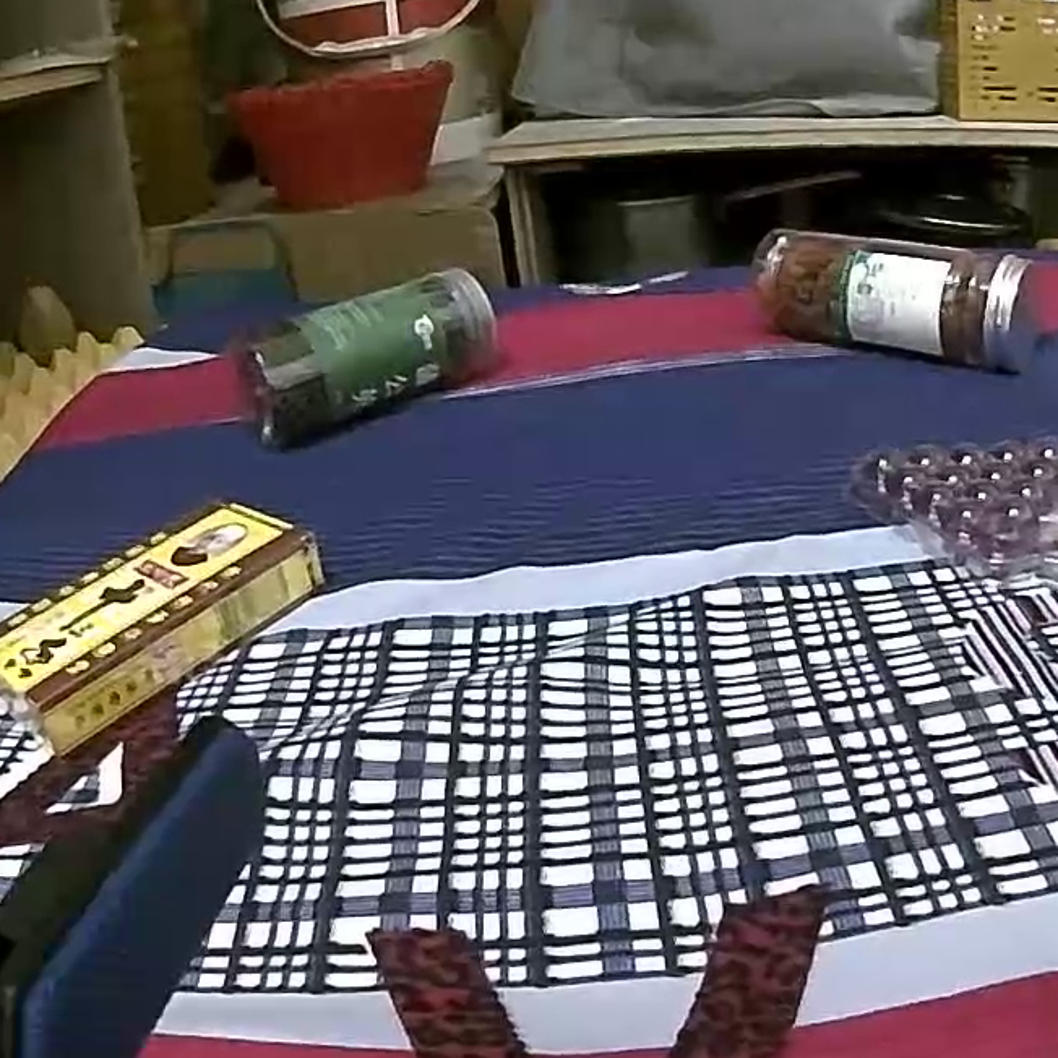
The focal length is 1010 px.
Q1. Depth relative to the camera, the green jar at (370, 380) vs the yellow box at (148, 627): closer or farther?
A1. farther

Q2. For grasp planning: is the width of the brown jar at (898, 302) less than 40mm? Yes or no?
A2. no

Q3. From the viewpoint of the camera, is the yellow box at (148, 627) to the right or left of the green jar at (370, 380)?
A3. left

